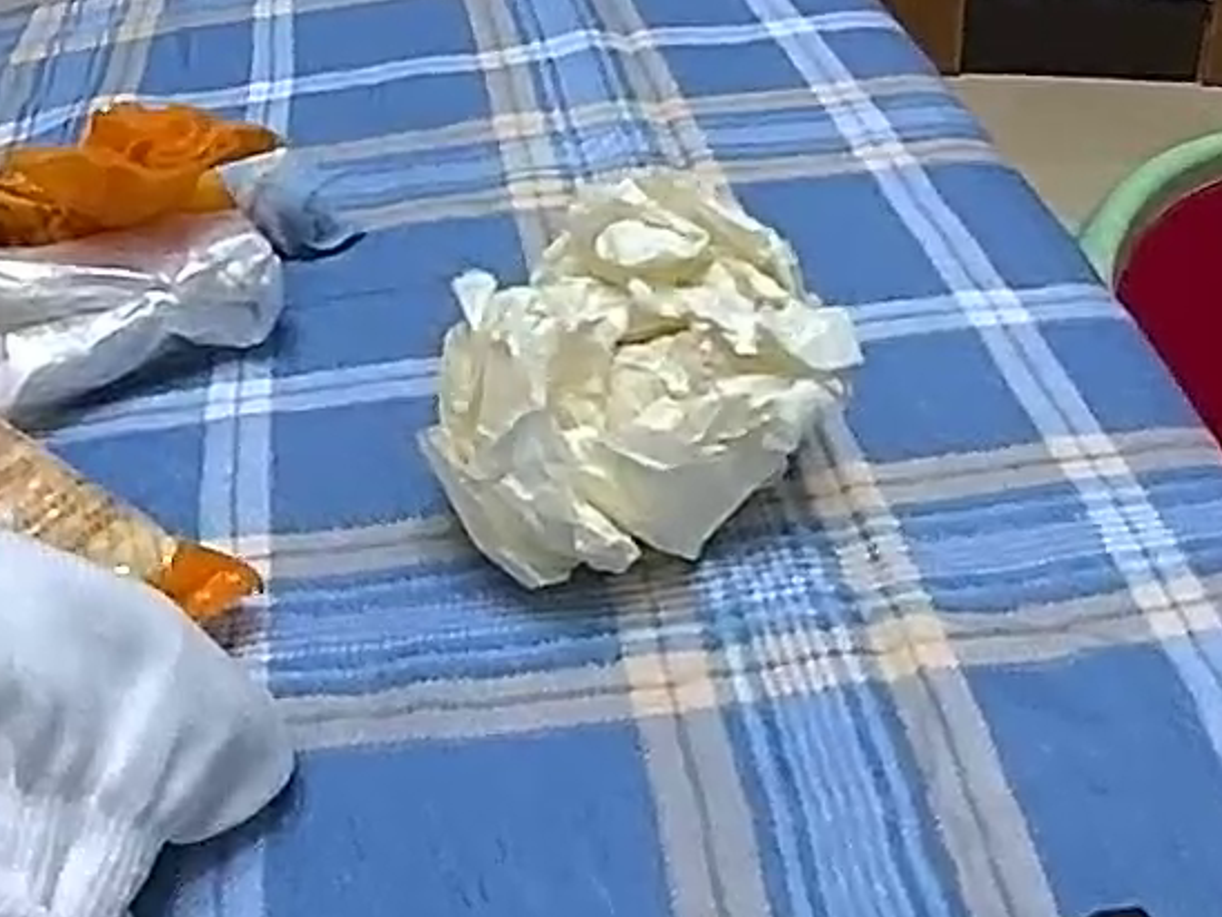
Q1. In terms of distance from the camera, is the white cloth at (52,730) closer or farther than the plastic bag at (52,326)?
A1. Closer.

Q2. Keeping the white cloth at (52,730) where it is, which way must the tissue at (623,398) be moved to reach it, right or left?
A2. Left.

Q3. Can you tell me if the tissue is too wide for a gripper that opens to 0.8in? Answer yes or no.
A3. Yes.

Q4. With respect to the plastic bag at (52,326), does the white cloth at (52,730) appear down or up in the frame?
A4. Down.

